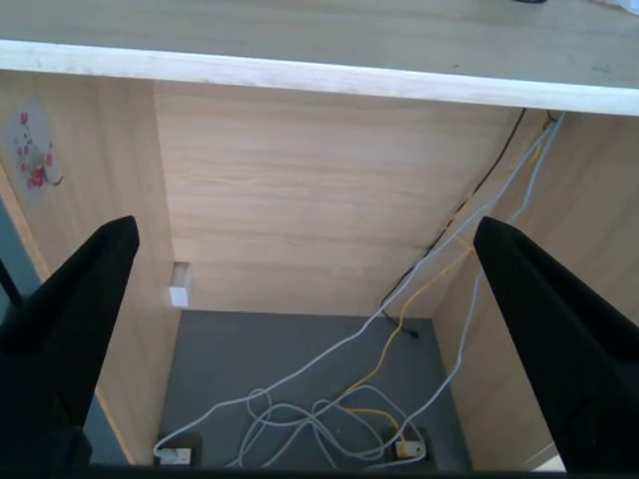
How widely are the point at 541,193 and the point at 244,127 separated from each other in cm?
59.3

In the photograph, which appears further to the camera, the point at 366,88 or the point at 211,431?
the point at 211,431

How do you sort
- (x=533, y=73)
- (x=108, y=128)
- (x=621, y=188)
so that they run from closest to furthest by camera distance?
(x=533, y=73)
(x=108, y=128)
(x=621, y=188)

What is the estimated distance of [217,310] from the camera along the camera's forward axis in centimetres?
129.3

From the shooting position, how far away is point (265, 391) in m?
1.161

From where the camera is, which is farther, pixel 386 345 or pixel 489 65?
pixel 386 345

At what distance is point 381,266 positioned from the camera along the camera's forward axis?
47.77 inches

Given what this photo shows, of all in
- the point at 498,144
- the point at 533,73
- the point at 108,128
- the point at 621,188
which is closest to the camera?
the point at 533,73

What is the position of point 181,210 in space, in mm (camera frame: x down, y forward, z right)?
(-65, 1012, -310)

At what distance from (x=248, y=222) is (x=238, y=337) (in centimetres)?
36.9

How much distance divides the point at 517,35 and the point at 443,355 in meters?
1.067

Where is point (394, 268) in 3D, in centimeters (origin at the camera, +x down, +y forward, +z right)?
(7.6, 122.2, 19.8)

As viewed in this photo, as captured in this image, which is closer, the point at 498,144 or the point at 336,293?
the point at 498,144

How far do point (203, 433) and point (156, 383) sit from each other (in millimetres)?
192

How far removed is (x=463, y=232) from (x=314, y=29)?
886 millimetres

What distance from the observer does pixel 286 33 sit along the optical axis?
296 mm

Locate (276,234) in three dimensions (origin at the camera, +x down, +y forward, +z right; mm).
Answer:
(-11, 1095, -103)

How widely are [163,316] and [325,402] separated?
18.43 inches

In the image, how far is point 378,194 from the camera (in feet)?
3.377

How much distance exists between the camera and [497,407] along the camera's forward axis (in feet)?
3.467

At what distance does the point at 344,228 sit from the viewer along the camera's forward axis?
43.22 inches

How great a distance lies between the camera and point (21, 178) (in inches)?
13.38

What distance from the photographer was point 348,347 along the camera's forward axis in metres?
1.277
